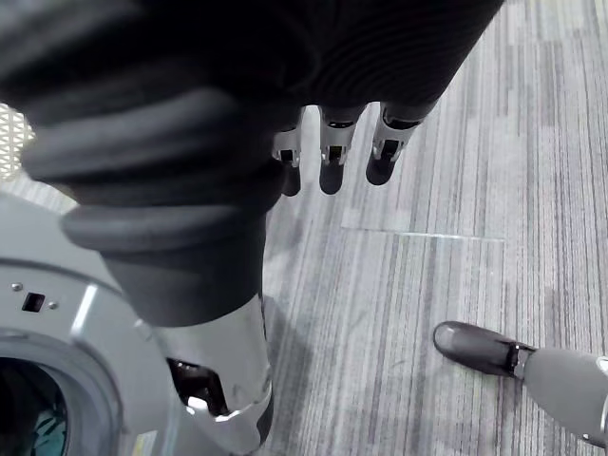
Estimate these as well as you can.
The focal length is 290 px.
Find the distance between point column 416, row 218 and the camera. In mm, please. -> Point column 416, row 218 is at a depth of 603 mm.
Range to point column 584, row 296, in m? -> In camera coordinates, point column 584, row 296 has a depth of 0.471 m.
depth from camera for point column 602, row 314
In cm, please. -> From where the picture was taken, point column 602, row 314 is about 45.5 cm away.
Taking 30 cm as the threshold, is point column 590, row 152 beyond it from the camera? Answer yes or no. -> Yes
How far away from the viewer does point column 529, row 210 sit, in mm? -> Point column 529, row 210 sits 543 mm from the camera.
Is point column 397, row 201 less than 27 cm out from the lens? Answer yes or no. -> No
